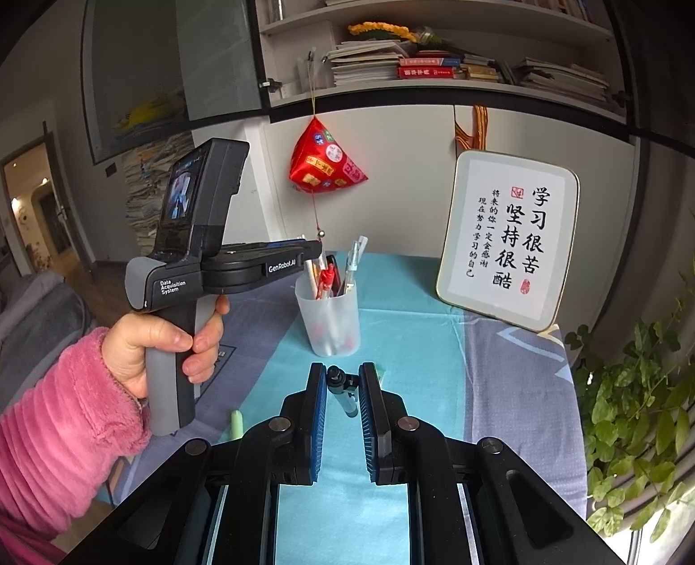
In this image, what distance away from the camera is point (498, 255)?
0.352 metres

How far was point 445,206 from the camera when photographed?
65.9 centimetres

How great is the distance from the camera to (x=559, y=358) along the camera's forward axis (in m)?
0.278

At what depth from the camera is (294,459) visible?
0.216 feet

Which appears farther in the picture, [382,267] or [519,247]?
[382,267]

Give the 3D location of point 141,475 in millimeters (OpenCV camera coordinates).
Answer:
(-242, 221, 193)

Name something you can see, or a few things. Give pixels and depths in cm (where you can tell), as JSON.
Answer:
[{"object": "counter", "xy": [411, 333], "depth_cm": 36.3}, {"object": "light green marker", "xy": [236, 424], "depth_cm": 25.5}, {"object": "translucent pen cup", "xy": [328, 318], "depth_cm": 30.7}, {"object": "framed calligraphy board", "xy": [510, 239], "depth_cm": 33.9}, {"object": "plant", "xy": [635, 419]}, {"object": "pale green barrel", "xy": [344, 394]}]

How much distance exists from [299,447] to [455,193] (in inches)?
15.79

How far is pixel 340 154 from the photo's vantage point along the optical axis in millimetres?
610

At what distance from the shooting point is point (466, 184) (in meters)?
0.369

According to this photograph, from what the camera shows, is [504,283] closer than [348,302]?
No

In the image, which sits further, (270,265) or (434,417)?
(434,417)

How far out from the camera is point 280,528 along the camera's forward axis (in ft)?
0.545

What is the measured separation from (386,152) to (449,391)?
0.571m

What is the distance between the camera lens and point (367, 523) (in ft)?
0.551

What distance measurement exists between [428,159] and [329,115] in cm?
27.3

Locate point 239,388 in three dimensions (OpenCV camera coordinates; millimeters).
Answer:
(-136, 132, 310)

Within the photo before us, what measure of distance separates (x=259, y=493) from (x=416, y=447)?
0.044 m
